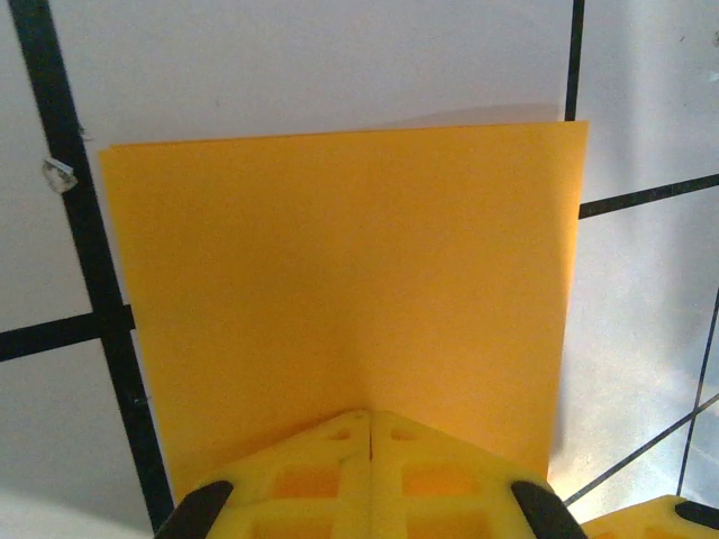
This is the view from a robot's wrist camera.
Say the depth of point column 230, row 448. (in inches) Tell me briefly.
I'd say 3.1 inches.
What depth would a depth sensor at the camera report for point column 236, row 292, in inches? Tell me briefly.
Point column 236, row 292 sits about 2.8 inches away.
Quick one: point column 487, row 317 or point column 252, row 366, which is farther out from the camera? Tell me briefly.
The more distant is point column 487, row 317.
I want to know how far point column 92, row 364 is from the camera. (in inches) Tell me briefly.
Looks like 2.5 inches.
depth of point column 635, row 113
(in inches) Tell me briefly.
About 4.5 inches.
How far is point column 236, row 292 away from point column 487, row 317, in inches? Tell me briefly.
~2.3 inches
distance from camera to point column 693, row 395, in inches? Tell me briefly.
Close to 7.2 inches.
